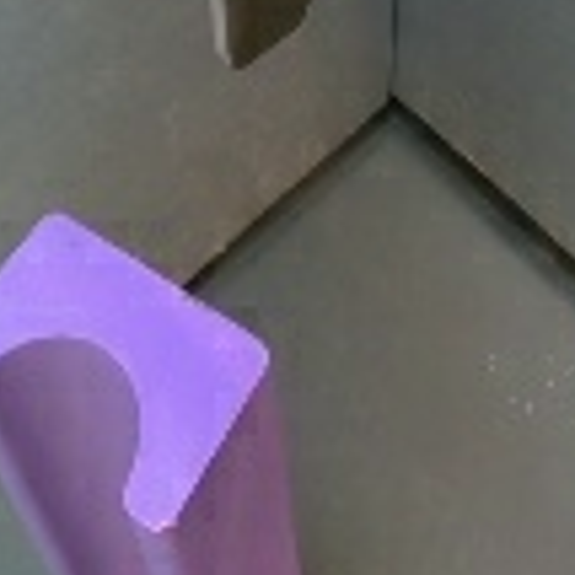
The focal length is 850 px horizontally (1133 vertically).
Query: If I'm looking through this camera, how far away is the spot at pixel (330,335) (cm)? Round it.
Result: Approximately 35 centimetres.
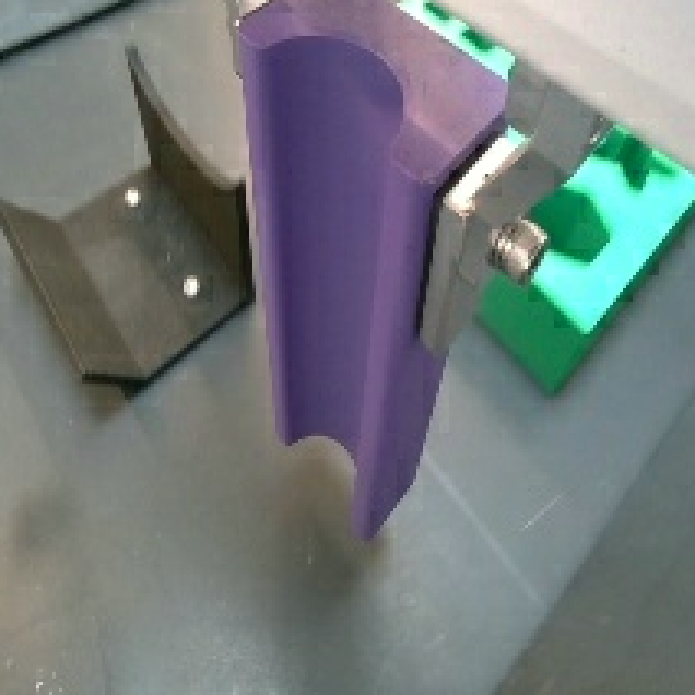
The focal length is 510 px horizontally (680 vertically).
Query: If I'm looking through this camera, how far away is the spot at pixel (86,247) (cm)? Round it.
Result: Approximately 32 centimetres.
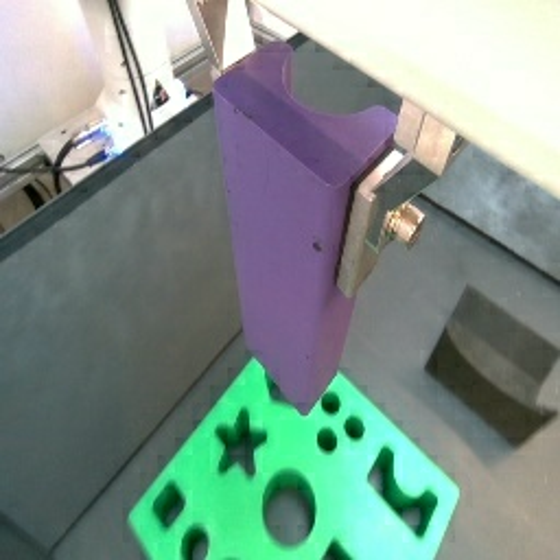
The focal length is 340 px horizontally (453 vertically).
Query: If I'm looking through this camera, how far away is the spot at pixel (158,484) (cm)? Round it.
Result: Approximately 34 centimetres.
